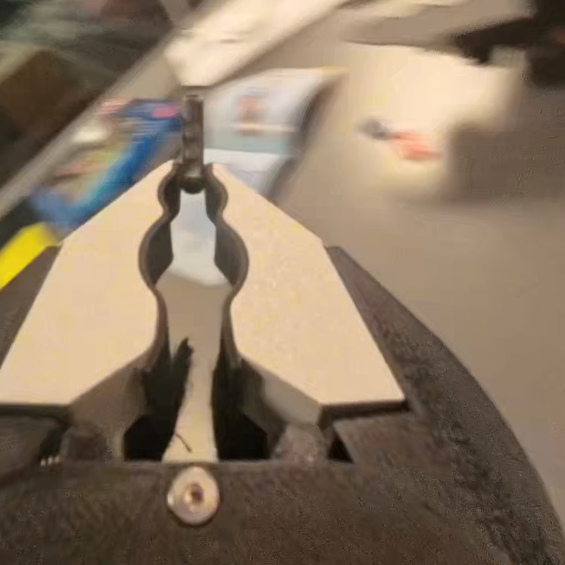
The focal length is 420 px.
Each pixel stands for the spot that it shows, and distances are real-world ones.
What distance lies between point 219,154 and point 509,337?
0.27 m

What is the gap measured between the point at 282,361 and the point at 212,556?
31 millimetres

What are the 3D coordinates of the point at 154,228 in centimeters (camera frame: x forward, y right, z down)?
(9.6, -3.1, -1.4)

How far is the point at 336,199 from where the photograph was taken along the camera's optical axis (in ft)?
1.08

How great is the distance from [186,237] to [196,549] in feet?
1.06

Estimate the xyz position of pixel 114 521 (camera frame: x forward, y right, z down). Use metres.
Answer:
(0.050, -0.020, 0.027)

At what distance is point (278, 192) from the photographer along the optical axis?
355 mm

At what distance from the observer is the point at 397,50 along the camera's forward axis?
1.279ft

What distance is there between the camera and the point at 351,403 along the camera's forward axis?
72mm

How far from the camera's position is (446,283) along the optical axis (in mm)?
272

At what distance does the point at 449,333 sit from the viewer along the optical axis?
10.17 inches

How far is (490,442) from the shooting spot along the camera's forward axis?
0.236 feet

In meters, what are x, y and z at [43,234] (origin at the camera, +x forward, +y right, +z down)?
(0.458, -0.290, -0.059)

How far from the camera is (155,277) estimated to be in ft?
0.33

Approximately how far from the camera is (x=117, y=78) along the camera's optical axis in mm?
2300
